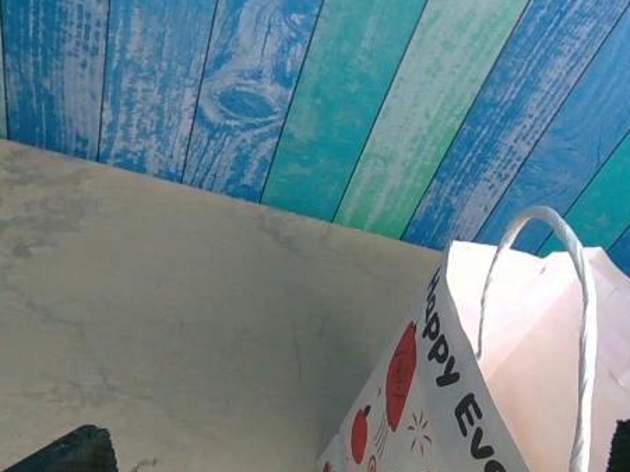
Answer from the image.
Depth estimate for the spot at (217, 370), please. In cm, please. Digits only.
48.2
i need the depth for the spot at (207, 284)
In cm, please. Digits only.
55.2
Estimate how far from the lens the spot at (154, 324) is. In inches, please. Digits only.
19.6
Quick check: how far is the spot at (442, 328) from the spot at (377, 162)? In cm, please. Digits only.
42.5
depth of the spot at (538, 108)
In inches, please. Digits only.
23.6
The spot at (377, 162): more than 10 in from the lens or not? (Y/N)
Y
